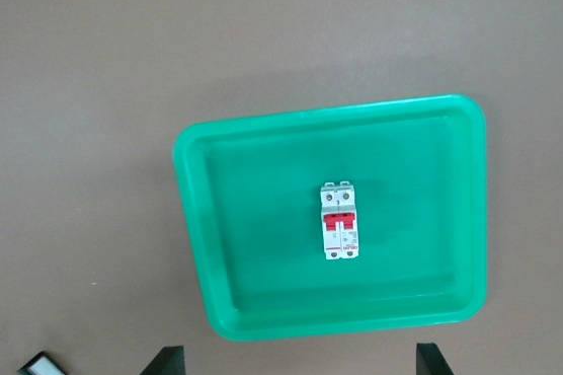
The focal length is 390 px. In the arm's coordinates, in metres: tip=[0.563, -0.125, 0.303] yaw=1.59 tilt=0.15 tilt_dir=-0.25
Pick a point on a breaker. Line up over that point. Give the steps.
Breaker: pixel (338, 197)
Going straight down, the gripper lands at: (323, 201)
Offset right in the image ≈ 0.016 m
Offset up in the image ≈ 0.005 m
Image right, in the arm's axes = (cos(yaw), sin(yaw)) = (cos(1.59), sin(1.59)) = (-0.019, 1.000)
Image up, in the arm's axes = (-sin(yaw), cos(yaw)) = (-1.000, -0.019)
Move = offset right * image right + offset up * image up = 0.016 * (-0.019, 1.000) + 0.005 * (-1.000, -0.019) = (-0.005, 0.016) m
Target = tip + move = (0.563, -0.125) + (-0.005, 0.016) = (0.558, -0.109) m
Length of the move = sqrt((-0.005)^2 + 0.016^2) = 0.017 m
Lined up to begin with (within 0.02 m)? 0.017 < 0.02, so yes
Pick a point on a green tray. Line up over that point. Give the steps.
Green tray: pixel (253, 173)
Going straight down, the gripper lands at: (323, 201)
Offset right in the image ≈ -0.082 m
Offset up in the image ≈ 0.023 m
Image right, in the arm's axes = (cos(yaw), sin(yaw)) = (cos(1.59), sin(1.59)) = (-0.019, 1.000)
Image up, in the arm's axes = (-sin(yaw), cos(yaw)) = (-1.000, -0.019)
Move = offset right * image right + offset up * image up = -0.082 * (-0.019, 1.000) + 0.023 * (-1.000, -0.019) = (-0.021, -0.082) m
Target = tip + move = (0.563, -0.125) + (-0.021, -0.082) = (0.542, -0.207) m
Length of the move = sqrt((-0.021)^2 + (-0.082)^2) = 0.085 m
Lined up to begin with (within 0.02 m)? 0.085 >= 0.02, so no
